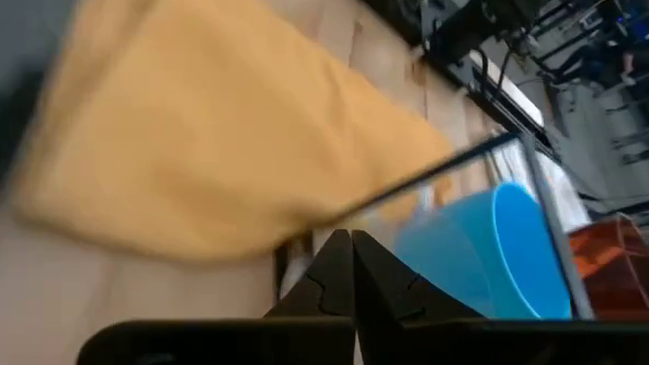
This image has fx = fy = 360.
How far into the scene is the blue mug at x=489, y=257, counting from the camera (m)? Digits only.
0.196
Which is farther from the spot the photo was taken from, point x=63, y=55 or point x=79, y=224?
point x=63, y=55
What's the straight distance from the blue mug at x=489, y=257 over to point x=63, y=55 (m)? Digits only.
0.270
For point x=90, y=92 and point x=254, y=64, whose distance to the camera is larger?
point x=254, y=64
